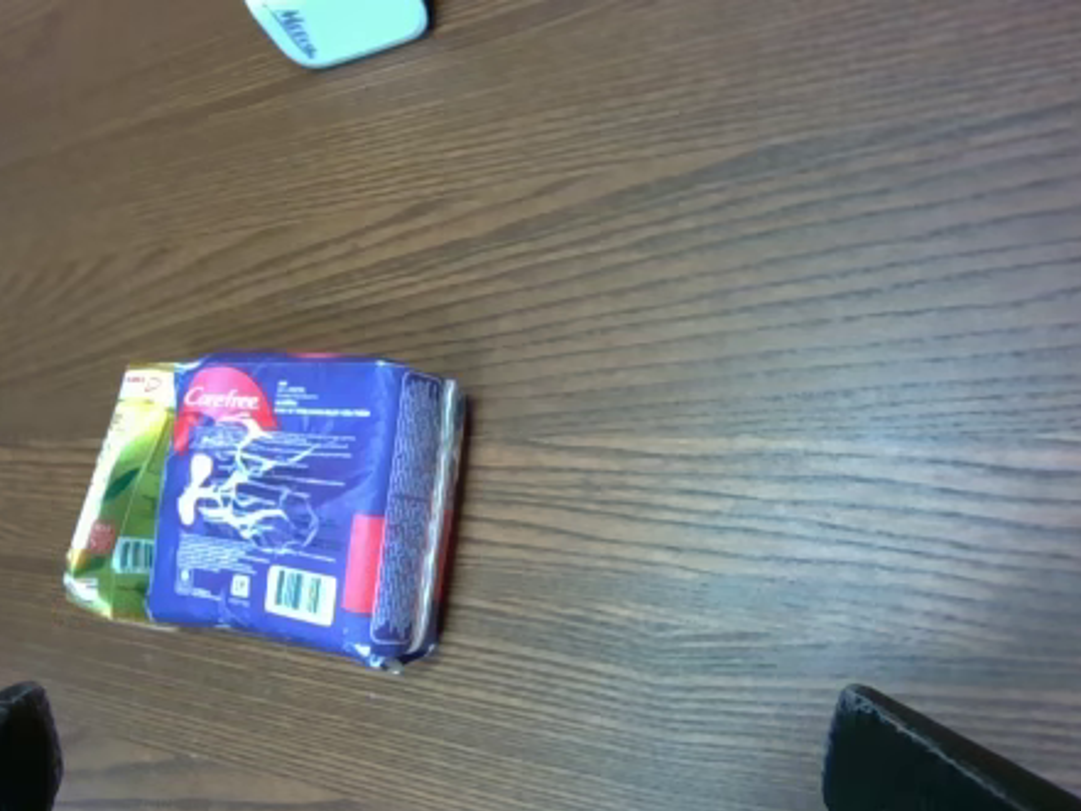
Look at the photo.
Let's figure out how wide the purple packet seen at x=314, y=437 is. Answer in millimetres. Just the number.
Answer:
128
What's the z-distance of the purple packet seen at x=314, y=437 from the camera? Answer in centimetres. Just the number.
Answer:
32.7
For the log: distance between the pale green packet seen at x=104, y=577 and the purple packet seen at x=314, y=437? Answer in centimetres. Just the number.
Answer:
13.2
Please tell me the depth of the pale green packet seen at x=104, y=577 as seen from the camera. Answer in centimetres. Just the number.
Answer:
37.2
